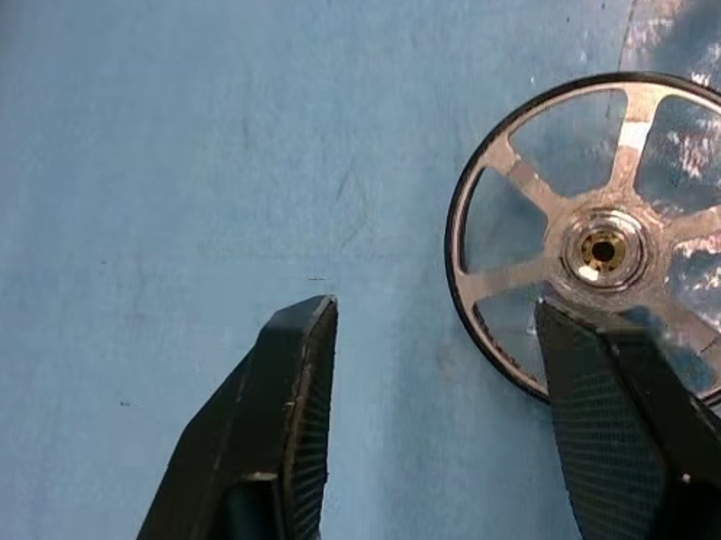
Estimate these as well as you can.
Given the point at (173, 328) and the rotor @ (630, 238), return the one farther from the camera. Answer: the point at (173, 328)
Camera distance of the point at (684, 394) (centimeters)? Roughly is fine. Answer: approx. 7 cm
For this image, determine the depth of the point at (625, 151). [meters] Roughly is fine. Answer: approx. 0.14 m
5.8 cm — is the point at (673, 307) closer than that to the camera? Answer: no
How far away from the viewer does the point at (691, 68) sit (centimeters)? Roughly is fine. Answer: approx. 15 cm
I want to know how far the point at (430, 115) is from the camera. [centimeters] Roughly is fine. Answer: approx. 18 cm
